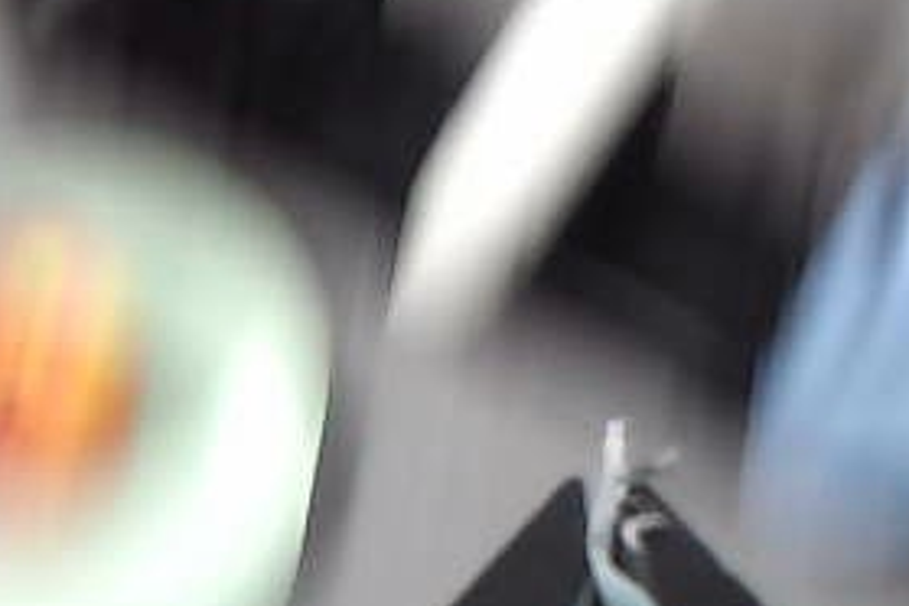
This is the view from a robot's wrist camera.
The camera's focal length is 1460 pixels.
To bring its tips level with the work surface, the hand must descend 0.356 meters.
